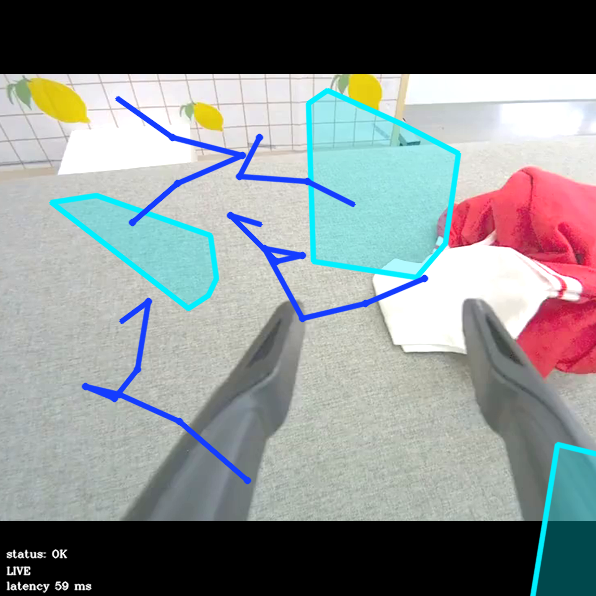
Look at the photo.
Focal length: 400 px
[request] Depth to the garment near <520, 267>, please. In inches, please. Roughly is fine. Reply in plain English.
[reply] It's 8 inches away.
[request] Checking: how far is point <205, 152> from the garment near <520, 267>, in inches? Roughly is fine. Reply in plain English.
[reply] About 33 inches.
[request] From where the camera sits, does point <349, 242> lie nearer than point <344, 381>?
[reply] no
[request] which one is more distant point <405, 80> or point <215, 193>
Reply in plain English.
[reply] Point <405, 80>, I'd say.
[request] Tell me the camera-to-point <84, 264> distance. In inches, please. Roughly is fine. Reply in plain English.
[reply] Roughly 12 inches.
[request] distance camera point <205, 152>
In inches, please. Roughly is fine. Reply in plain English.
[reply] 36 inches.
